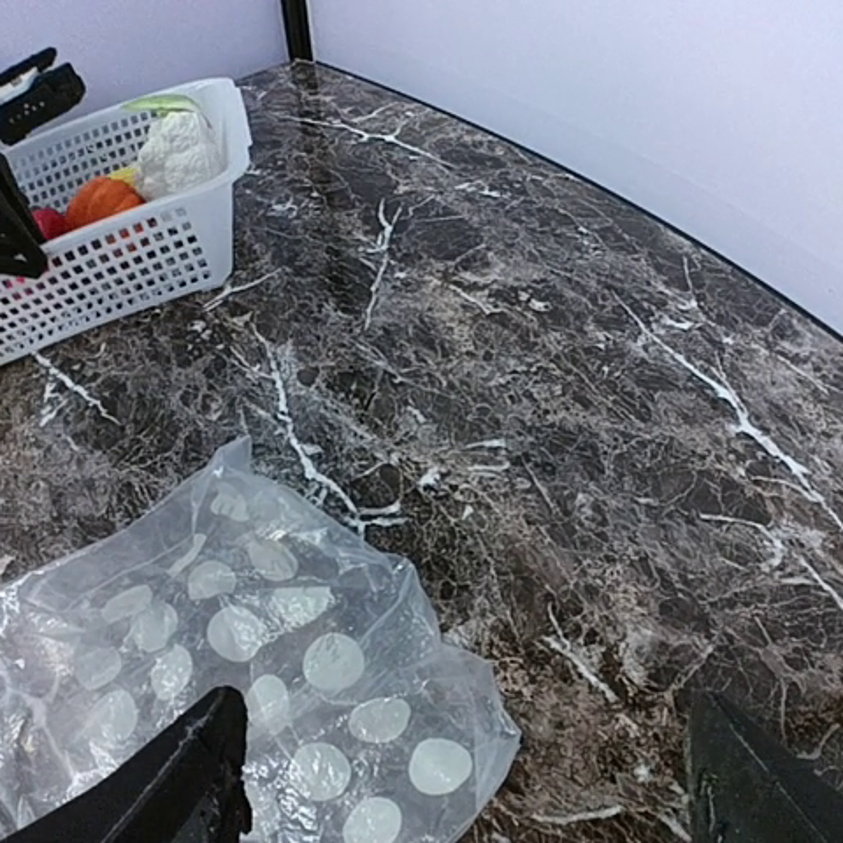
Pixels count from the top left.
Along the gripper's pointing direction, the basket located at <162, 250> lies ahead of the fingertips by 34.9 cm.
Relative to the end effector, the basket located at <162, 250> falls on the left.
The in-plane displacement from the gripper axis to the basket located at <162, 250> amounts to 22.6 cm left and 3.2 cm up.
